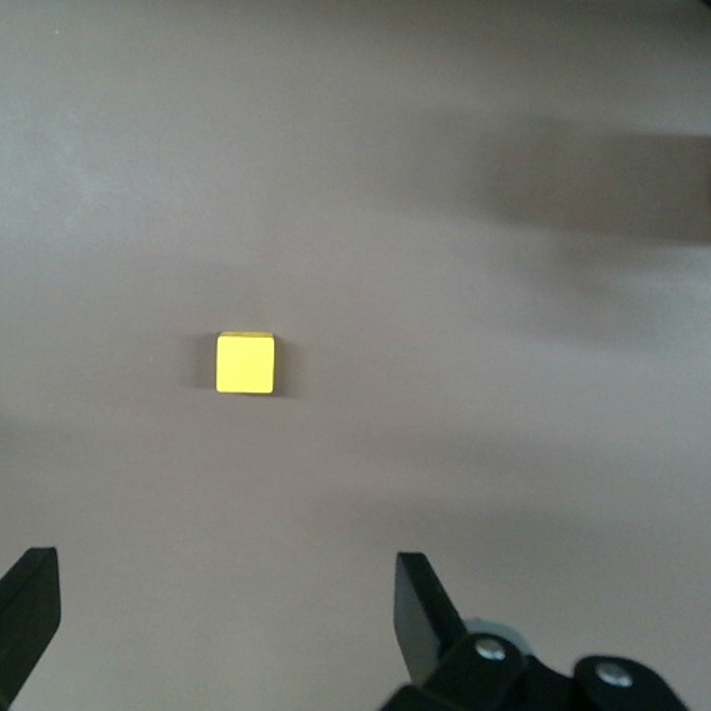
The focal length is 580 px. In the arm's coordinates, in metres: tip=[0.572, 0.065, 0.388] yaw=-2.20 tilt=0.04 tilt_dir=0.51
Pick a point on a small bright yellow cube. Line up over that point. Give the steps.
Small bright yellow cube: at (246, 365)
Going straight down, the gripper lands at: (269, 388)
Offset right in the picture ≈ -0.019 m
Offset up in the picture ≈ 0.021 m
Picture right, in the arm's axes = (cos(yaw), sin(yaw)) = (cos(-2.20), sin(-2.20)) = (-0.589, -0.808)
Picture up, in the arm's axes = (-sin(yaw), cos(yaw)) = (0.808, -0.589)
Move = offset right × picture right + offset up × picture up = -0.019 × (-0.589, -0.808) + 0.021 × (0.808, -0.589) = (0.028, 0.003) m
New position = tip + move = (0.572, 0.065) + (0.028, 0.003) = (0.600, 0.068) m
Distance to move = √(0.028² + 0.003²) = 0.028 m
Lined up before moving (within 0.02 m)? 0.028 ≥ 0.02, so no
